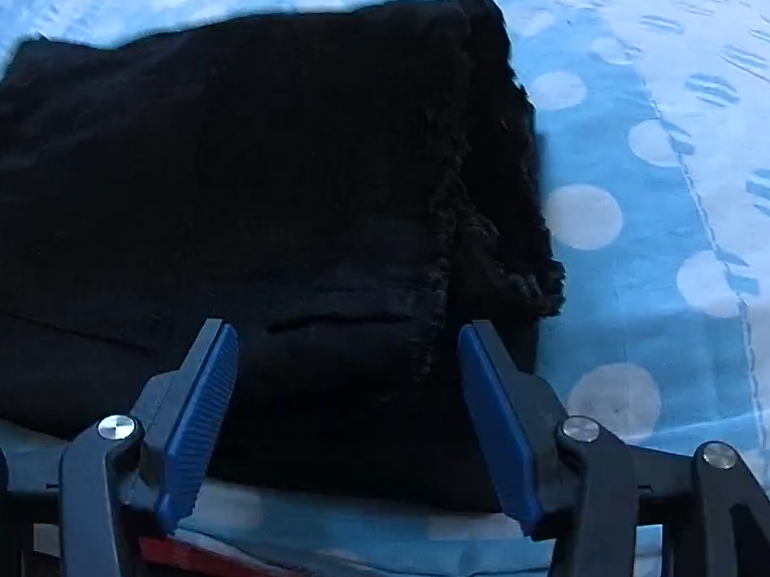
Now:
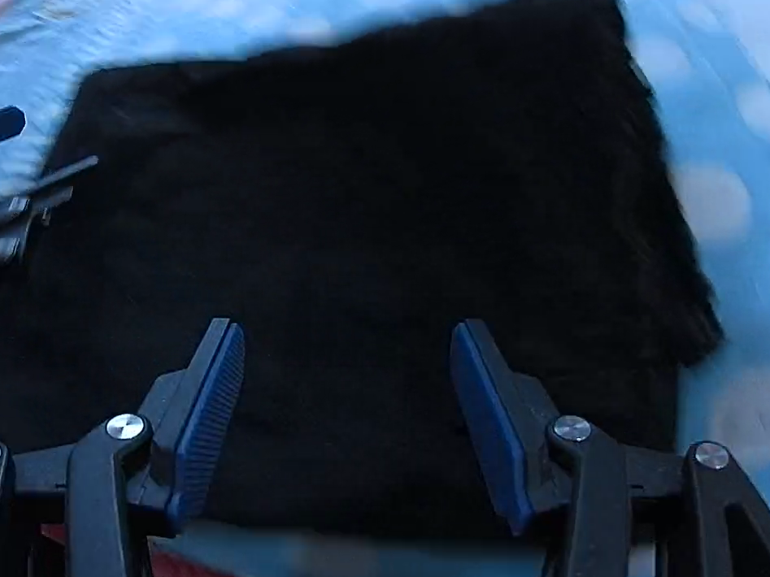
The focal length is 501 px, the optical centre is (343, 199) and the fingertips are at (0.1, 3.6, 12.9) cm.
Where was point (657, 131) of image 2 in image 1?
[529, 141]
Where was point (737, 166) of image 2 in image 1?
[614, 188]
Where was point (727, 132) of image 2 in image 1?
[611, 157]
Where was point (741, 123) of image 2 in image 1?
[627, 152]
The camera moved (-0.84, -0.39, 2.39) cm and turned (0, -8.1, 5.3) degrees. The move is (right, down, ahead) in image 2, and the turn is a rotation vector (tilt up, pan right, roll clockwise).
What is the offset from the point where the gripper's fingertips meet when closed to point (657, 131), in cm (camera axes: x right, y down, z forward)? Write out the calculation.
Match in image 1: (529, 141)
Lens distortion: too large to triangulate
Estimated depth ≈ 15.4 cm
Right of the camera ≈ 11.3 cm
Down from the camera ≈ -2.5 cm
From the fingertips = (right, down, depth) − fingertips = (11.3, -2.5, 15.4) − (0.1, 3.6, 12.9) = (11.2, -6.1, 2.5) cm
Would closing now pinch that exact spot? no
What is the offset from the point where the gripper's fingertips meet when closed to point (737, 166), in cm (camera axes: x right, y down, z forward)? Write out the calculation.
Match in image 1: (614, 188)
Lens distortion: too large to triangulate
Estimated depth ≈ 13.3 cm
Right of the camera ≈ 13.6 cm
Down from the camera ≈ -1.1 cm
From the fingertips = (right, down, depth) − fingertips = (13.6, -1.1, 13.3) − (0.1, 3.6, 12.9) = (13.5, -4.7, 0.4) cm
Would closing now pinch that exact spot? no
